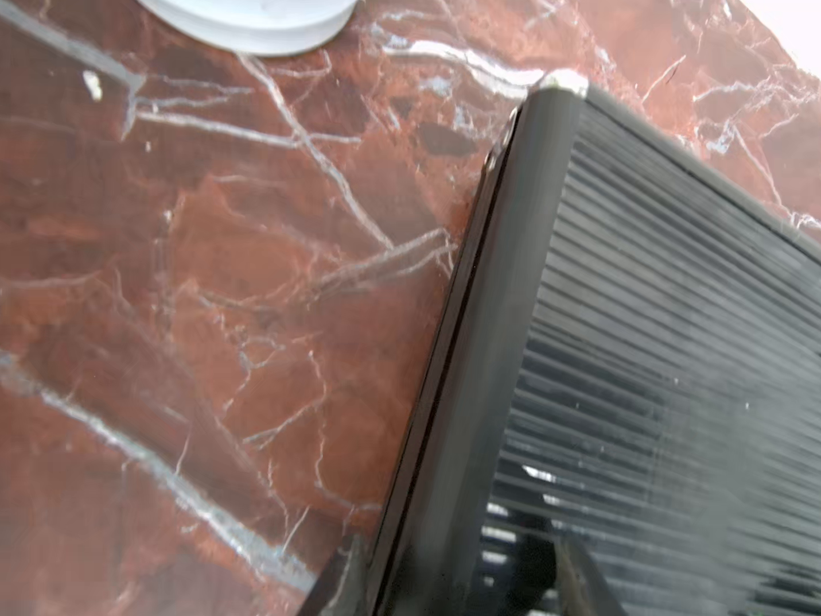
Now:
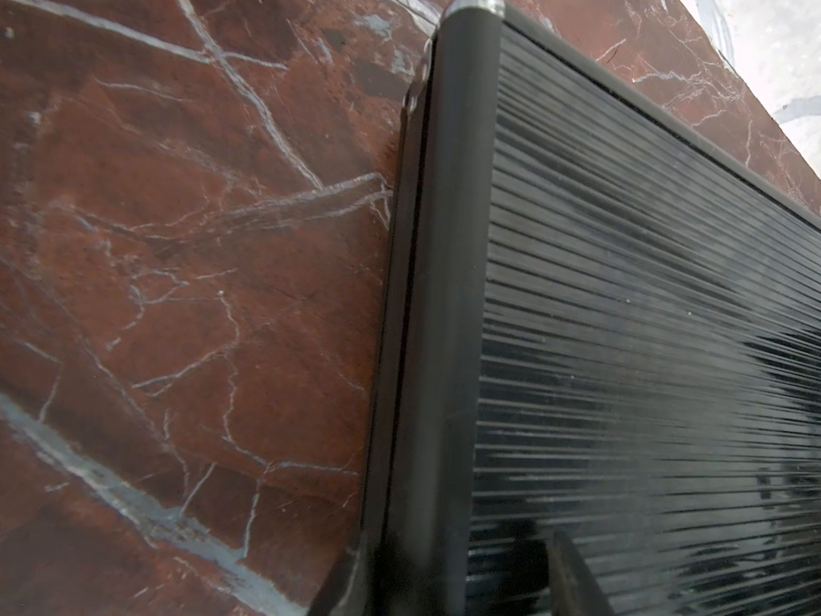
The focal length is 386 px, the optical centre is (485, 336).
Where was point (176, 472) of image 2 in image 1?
[278, 514]
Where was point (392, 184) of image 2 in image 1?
[457, 238]
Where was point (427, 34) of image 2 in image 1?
[486, 88]
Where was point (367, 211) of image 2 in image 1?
[433, 266]
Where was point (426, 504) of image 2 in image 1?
moved
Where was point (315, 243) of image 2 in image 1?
[388, 301]
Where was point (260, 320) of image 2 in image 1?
[343, 376]
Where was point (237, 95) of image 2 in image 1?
[321, 172]
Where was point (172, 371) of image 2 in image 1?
[274, 426]
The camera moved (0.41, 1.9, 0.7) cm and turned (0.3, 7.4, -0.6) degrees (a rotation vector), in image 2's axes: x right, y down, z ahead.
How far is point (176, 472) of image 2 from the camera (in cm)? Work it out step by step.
Match in image 1: (278, 514)
Lens distortion: small, but non-square pixels can throw off triangulation
Estimated depth ≈ 11.2 cm
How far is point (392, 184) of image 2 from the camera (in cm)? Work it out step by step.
Match in image 1: (457, 238)
Lens distortion: small, but non-square pixels can throw off triangulation
Estimated depth ≈ 15.9 cm
